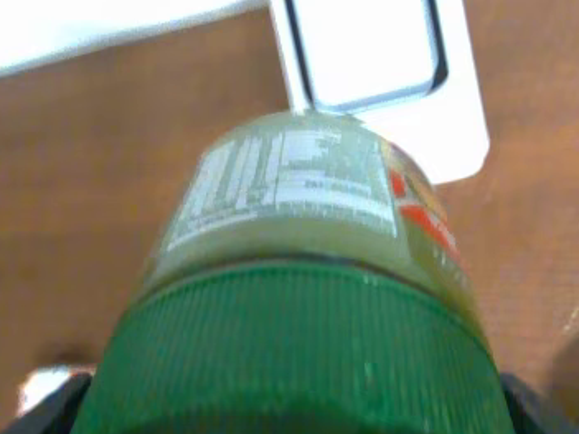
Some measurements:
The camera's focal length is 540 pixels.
<question>Estimate depth: pixel column 401, row 142. Measure in inches. Answer in a sentence.</question>
<answer>The camera is 10.2 inches from pixel column 401, row 142.</answer>
<question>How far from the camera would you say pixel column 447, row 212 is? Measure in inches. Tell me briefly.</question>
<answer>Estimated at 12.0 inches.</answer>
<question>What is the Euclidean distance between pixel column 25, row 377 and pixel column 7, row 347? Measure in inches. Tell me briefly.</question>
<answer>roughly 1.3 inches</answer>
<question>Depth estimate for pixel column 305, row 160, please. Measure in inches. Answer in a sentence.</question>
<answer>I'd say 3.8 inches.</answer>
<question>Quick one: depth of pixel column 7, row 347? Measure in inches. Answer in a sentence.</question>
<answer>I'd estimate 16.8 inches.</answer>
<question>What's the depth of pixel column 177, row 167 in this frame? Measure in inches. Answer in a sentence.</question>
<answer>Pixel column 177, row 167 sits about 15.2 inches away.</answer>
<question>Range to pixel column 25, row 377? Measure in inches. Tell me briefly.</question>
<answer>Looks like 16.3 inches.</answer>
